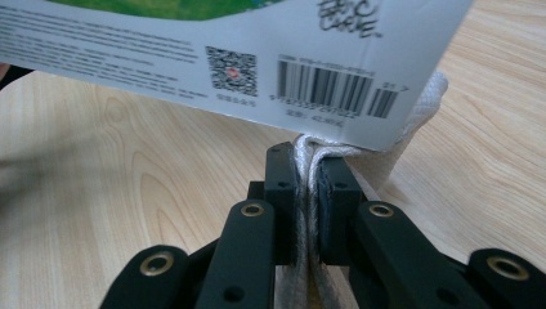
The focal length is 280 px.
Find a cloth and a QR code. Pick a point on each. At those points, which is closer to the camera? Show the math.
Cloth: at (370, 164), depth ≈ 11.1 cm
QR code: at (232, 65), depth ≈ 7.9 cm
Depths: 7.9 < 11.1
Answer: QR code
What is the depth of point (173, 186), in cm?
20.8
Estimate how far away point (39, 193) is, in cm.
23.0
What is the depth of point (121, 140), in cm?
25.0
